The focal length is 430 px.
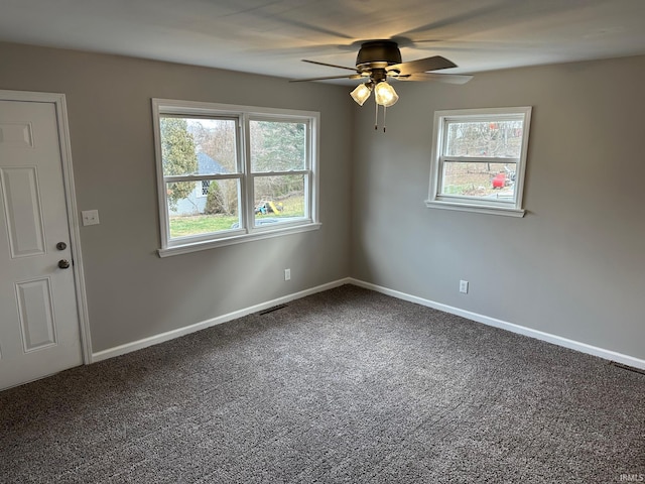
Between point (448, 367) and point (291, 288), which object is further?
point (291, 288)

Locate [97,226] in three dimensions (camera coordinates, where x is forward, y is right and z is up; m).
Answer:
(3.21, -1.70, 0.12)

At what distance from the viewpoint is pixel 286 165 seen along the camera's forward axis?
14.8ft

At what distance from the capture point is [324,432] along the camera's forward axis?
8.41 ft

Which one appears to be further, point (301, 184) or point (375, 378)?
point (301, 184)

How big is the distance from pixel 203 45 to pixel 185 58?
56 cm

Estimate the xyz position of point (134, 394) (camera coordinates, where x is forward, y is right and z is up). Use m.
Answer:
(2.93, -1.30, -1.05)

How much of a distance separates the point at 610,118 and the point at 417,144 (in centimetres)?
166

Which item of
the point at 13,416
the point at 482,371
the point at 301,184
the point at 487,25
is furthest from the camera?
the point at 301,184

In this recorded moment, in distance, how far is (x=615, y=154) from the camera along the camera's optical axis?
3.22 meters

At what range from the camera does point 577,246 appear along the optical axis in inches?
138

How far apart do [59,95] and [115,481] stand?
2464mm

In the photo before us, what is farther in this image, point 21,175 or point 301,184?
point 301,184

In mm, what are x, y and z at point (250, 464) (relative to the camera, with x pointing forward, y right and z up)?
(2303, -390, -1203)

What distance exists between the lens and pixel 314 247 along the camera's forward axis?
16.0 ft

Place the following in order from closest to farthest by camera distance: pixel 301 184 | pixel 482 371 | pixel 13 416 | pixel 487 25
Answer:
1. pixel 487 25
2. pixel 13 416
3. pixel 482 371
4. pixel 301 184

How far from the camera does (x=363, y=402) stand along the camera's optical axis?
2.87 m

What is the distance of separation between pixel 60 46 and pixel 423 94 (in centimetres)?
308

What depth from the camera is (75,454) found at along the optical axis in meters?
2.37

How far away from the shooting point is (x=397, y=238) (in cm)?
474

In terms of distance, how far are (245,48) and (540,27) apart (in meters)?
1.77

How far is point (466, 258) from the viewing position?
166 inches

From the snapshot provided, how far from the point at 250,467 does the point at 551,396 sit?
2080mm
